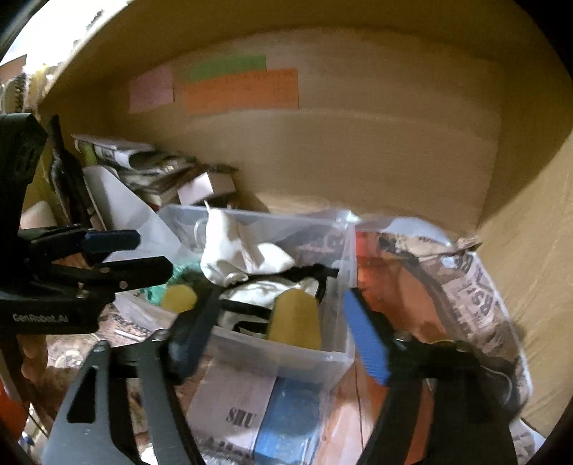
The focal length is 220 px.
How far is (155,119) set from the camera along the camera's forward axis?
35.4 centimetres

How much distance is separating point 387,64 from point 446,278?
0.317m

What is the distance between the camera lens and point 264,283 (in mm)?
235

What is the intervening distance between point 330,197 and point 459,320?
267 mm

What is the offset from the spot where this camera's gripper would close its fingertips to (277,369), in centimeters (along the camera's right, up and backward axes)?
(-0.4, -6.9, -2.5)

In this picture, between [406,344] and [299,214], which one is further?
[299,214]

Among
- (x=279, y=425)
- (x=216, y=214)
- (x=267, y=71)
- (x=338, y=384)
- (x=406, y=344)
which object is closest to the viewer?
(x=406, y=344)

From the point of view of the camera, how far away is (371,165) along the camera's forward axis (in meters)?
0.291

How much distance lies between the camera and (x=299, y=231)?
0.263 m

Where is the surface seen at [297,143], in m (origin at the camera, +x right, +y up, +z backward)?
(0.024, 0.141, -0.311)

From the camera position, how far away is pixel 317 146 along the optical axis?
30.5cm

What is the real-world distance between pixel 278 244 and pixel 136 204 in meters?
0.237

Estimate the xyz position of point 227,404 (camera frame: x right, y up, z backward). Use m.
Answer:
(-0.046, -0.144, -0.146)

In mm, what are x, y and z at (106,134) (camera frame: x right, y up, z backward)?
(-433, 255, -374)

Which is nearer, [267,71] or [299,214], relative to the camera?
[267,71]

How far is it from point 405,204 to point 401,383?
0.310m

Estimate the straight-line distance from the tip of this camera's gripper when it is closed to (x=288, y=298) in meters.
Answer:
0.054

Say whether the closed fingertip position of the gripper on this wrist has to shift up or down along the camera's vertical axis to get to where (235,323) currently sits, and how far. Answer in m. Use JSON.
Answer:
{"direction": "down", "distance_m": 0.042}

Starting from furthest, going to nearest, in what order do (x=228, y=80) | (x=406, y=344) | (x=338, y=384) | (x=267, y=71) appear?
1. (x=228, y=80)
2. (x=267, y=71)
3. (x=338, y=384)
4. (x=406, y=344)

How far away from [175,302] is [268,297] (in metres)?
0.093

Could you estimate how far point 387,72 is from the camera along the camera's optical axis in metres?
0.207

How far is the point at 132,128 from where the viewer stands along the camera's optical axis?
14.94 inches

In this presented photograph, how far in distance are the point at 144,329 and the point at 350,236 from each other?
0.253m

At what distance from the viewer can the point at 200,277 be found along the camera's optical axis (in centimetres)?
22.9

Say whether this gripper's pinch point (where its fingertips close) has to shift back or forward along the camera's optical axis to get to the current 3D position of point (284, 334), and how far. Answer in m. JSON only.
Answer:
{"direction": "forward", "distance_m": 0.025}

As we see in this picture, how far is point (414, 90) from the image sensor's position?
0.207m

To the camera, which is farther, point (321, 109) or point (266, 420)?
point (321, 109)
